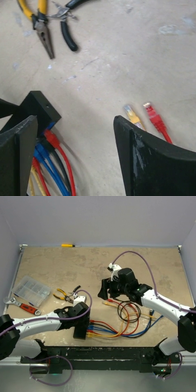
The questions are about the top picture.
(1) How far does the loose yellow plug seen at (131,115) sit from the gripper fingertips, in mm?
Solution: The fingertips are 130 mm from the loose yellow plug seen at (131,115).
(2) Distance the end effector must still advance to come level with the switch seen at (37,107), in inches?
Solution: About 4.5 in along the axis.
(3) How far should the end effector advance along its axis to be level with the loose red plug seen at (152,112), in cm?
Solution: Still 7.0 cm.
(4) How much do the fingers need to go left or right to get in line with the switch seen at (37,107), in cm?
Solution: 6.4 cm to the left, approximately.
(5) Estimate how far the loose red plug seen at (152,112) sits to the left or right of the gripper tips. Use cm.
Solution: Best guess: 10.3 cm to the right.
